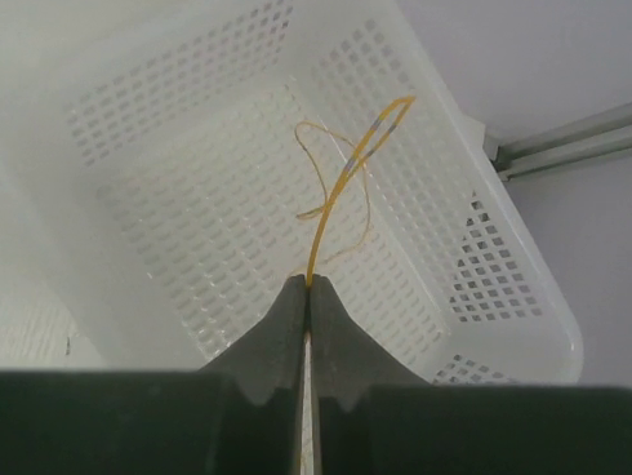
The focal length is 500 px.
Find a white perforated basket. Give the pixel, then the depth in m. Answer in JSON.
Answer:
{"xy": [462, 274], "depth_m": 0.457}

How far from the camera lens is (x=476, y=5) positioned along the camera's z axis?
0.371 metres

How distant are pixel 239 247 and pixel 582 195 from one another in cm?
32.3

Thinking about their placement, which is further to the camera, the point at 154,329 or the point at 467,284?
the point at 467,284

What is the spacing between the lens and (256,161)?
0.423m

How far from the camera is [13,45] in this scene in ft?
1.192

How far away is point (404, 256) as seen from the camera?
48.4cm

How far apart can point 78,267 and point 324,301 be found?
187 millimetres

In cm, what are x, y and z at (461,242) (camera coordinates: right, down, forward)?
(12.6, 0.3, 43.6)

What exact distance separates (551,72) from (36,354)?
463 mm

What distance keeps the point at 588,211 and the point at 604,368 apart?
0.144 meters

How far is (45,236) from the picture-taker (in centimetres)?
24.7

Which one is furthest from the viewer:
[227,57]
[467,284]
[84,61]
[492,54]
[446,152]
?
[467,284]

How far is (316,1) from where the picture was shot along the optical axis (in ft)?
1.222

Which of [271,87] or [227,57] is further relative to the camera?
[271,87]

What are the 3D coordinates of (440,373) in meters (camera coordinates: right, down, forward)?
(0.112, 0.121, 0.452)

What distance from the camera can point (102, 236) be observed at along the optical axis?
1.207 ft

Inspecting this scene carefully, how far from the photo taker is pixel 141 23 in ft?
0.912
